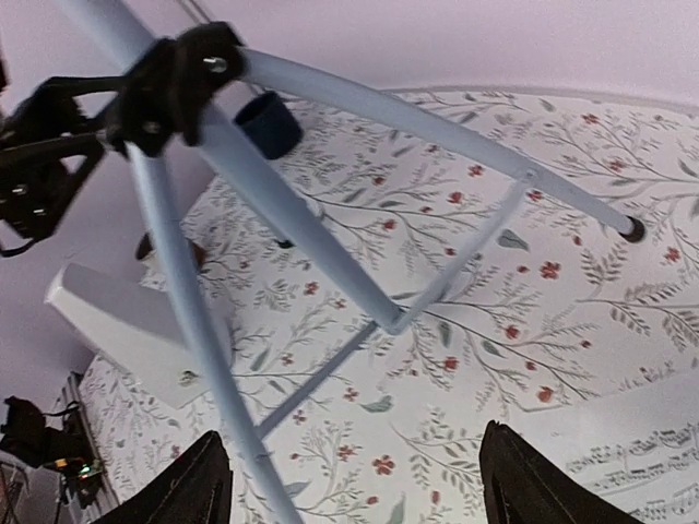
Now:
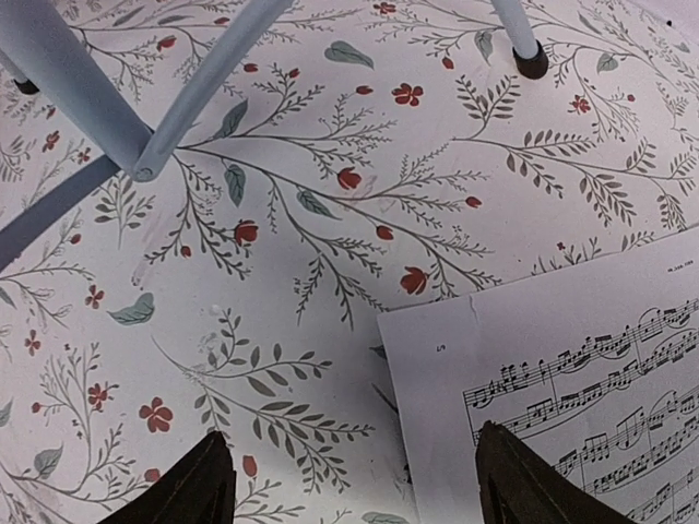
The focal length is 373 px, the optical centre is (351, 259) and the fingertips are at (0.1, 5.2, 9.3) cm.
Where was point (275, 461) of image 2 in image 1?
[451, 495]
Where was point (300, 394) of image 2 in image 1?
[473, 457]
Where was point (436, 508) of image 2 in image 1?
out of view
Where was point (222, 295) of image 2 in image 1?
[434, 399]
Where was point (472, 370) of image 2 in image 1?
[573, 449]
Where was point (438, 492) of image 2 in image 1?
out of view
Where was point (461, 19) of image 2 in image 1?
[587, 197]
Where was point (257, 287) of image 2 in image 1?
[455, 396]
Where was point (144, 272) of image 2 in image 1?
[386, 383]
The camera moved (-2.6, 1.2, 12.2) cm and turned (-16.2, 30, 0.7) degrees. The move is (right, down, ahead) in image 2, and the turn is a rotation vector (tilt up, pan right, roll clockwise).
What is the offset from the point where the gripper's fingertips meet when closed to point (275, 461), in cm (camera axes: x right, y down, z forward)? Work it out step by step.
Same point in image 1: (451, 495)
Lens distortion: too large to triangulate
Estimated depth ≈ 13.5 cm
Right of the camera ≈ -3.1 cm
Down from the camera ≈ 8.2 cm
Offset = (right, down, depth) − fingertips = (-3.1, 8.2, 13.5) − (0.1, 5.2, 9.3) = (-3.2, 3.0, 4.2) cm
If I closed now, would that point be between the fingertips? no
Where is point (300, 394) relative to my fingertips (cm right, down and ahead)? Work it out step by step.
Same point in image 1: (473, 457)
Lens distortion: too large to triangulate
Estimated depth ≈ 14.3 cm
Right of the camera ≈ -2.0 cm
Down from the camera ≈ 5.5 cm
Offset = (right, down, depth) − fingertips = (-2.0, 5.5, 14.3) − (0.1, 5.2, 9.3) = (-2.1, 0.3, 5.0) cm
If I closed now, would that point be between the fingertips? no
